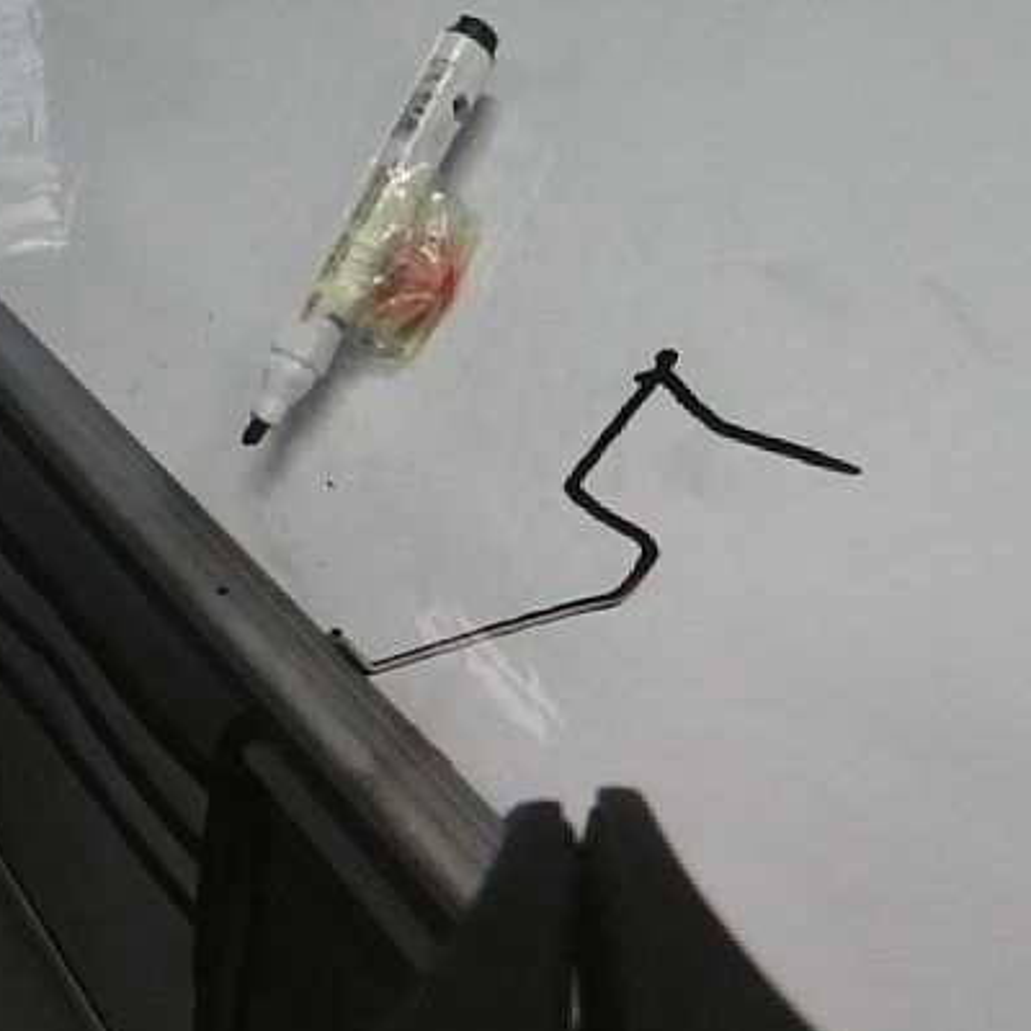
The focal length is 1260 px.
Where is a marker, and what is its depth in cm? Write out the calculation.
Position in the image: (452, 83)
Opposite edges: (256, 441), (483, 25)
Size in pixels = sqrt((483 - 256)^2 + (441 - 25)^2) = 474 px
Real size: about 13.6 cm
Depth = focal length * real size / size in pixels = 1260 * 13.6 / 474 = 36.2 cm
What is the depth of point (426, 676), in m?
0.304
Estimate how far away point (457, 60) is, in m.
0.356
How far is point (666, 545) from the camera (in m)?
0.290
